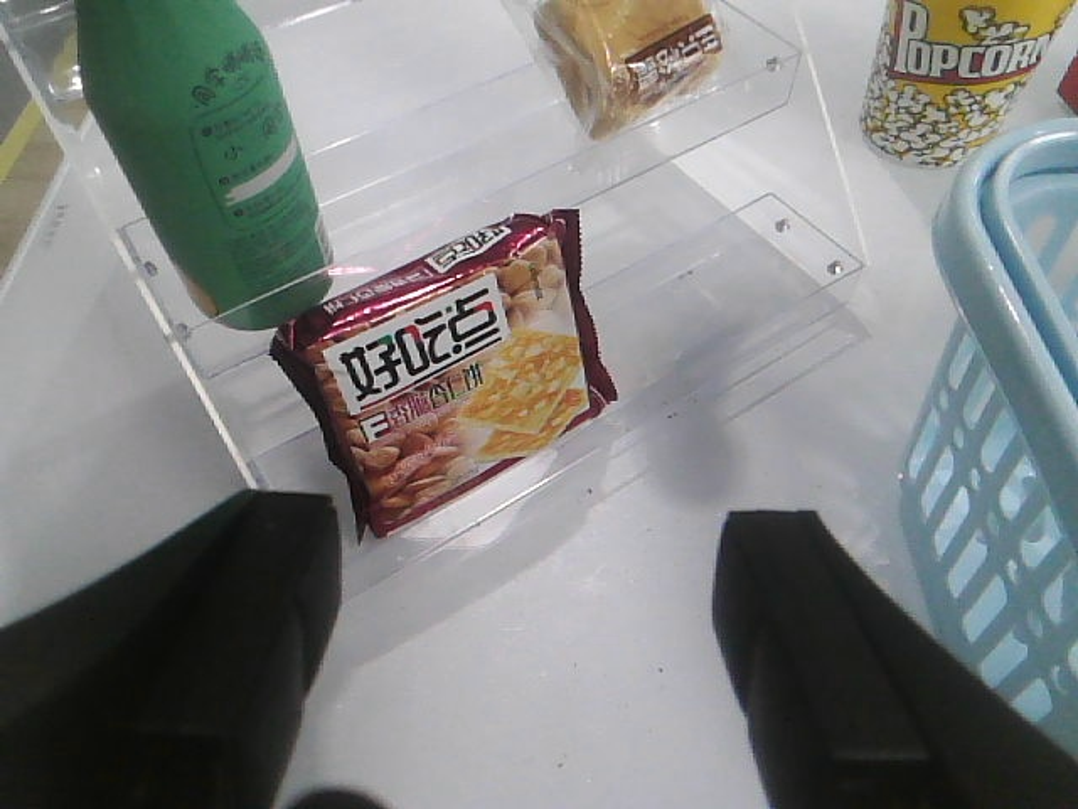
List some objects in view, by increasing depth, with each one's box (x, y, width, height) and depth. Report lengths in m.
1. blue plastic basket: [901, 120, 177, 635]; 0.315 m
2. brown snack package: [271, 211, 345, 325]; 0.366 m
3. brown snack package: [536, 0, 187, 138]; 0.403 m
4. popcorn container: [861, 0, 214, 167]; 0.530 m
5. clear acrylic shelf: [0, 0, 861, 593]; 0.634 m

